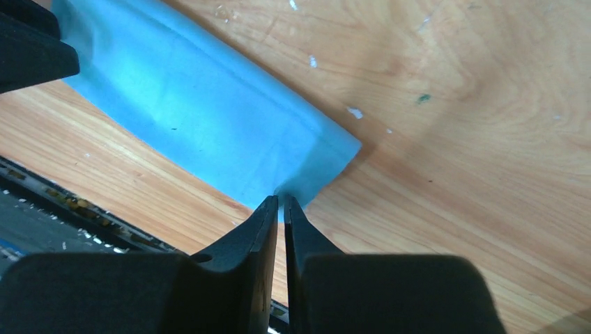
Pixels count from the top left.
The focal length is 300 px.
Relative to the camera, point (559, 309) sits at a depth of 0.15 meters.
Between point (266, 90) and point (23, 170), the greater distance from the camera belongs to point (23, 170).
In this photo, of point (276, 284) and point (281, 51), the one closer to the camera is point (281, 51).
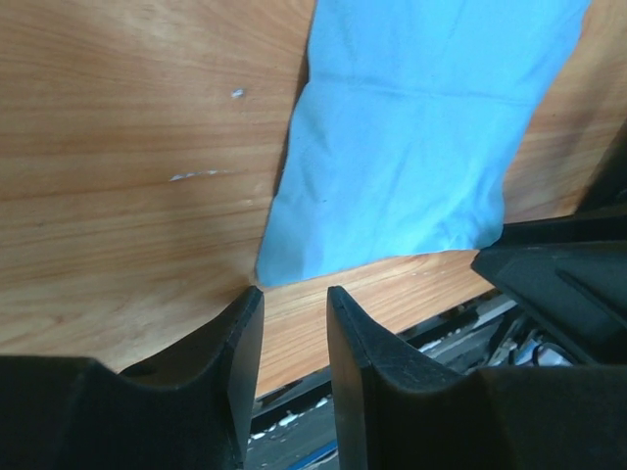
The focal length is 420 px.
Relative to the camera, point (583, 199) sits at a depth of 0.32 meters.
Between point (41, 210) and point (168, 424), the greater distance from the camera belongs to point (41, 210).
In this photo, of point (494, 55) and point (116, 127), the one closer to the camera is point (116, 127).
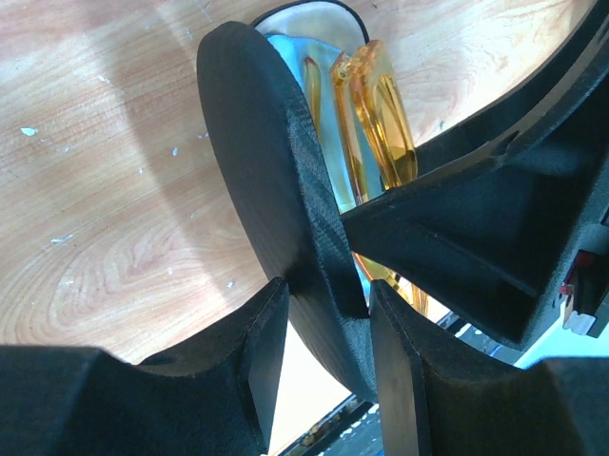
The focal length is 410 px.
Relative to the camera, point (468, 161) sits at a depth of 0.12 meters.
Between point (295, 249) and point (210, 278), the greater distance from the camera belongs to point (210, 278).
